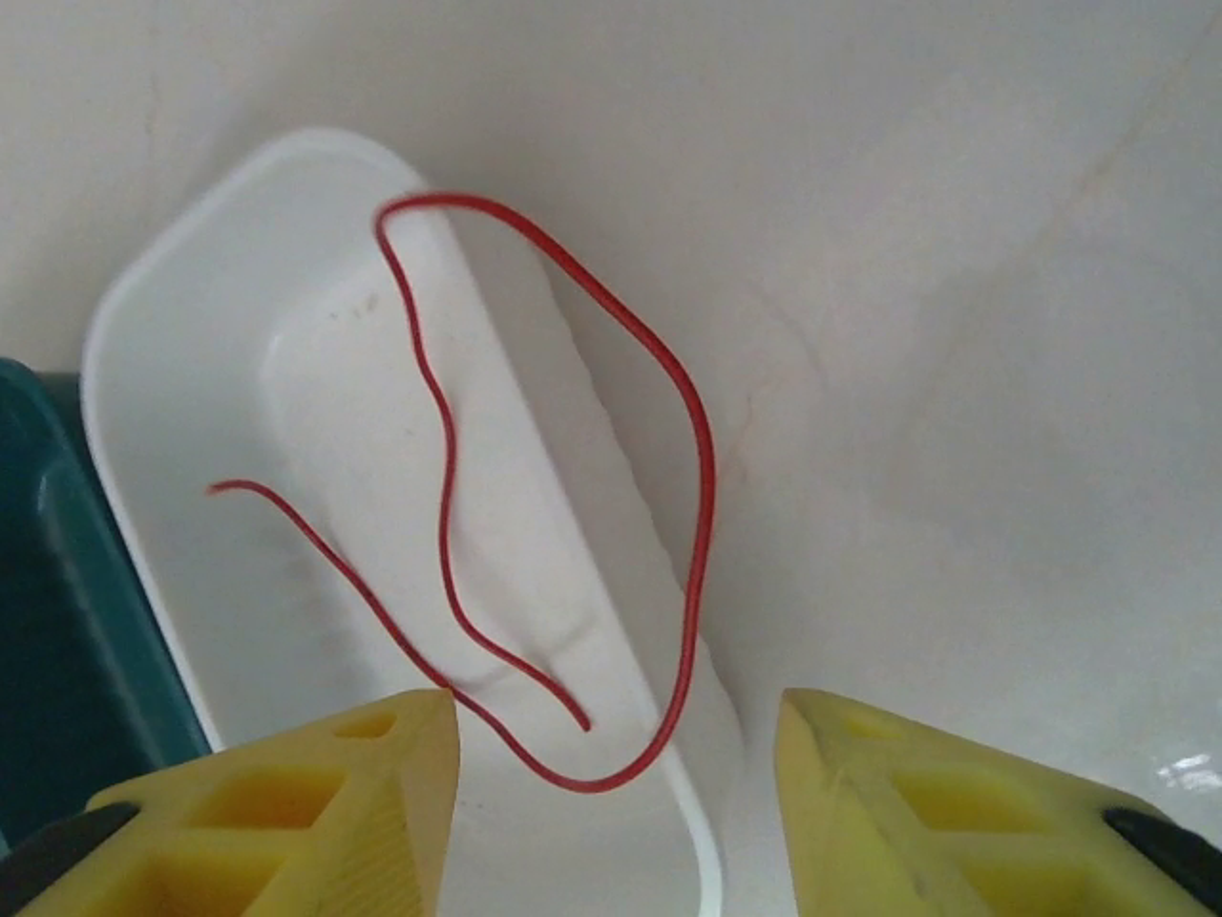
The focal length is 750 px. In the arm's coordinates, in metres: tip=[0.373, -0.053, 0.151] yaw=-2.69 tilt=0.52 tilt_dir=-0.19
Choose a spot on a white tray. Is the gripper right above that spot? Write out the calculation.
White tray: pixel (249, 354)
Going straight down, the gripper lands at: (812, 509)
Gap right in the picture ≈ -0.204 m
Gap up in the picture ≈ 0.042 m
Picture right, in the arm's axes = (cos(yaw), sin(yaw)) = (cos(-2.69), sin(-2.69)) = (-0.900, -0.436)
Picture up, in the arm's axes = (-sin(yaw), cos(yaw)) = (0.436, -0.900)
Move = gap right × picture right + gap up × picture up = -0.204 × (-0.900, -0.436) + 0.042 × (0.436, -0.900) = (0.202, 0.051) m
New position = tip + move = (0.373, -0.053) + (0.202, 0.051) = (0.575, -0.002) m
Distance to move = √(0.202² + 0.051²) = 0.208 m
Lined up (within 0.02 m)? 0.208 ≥ 0.02, so no
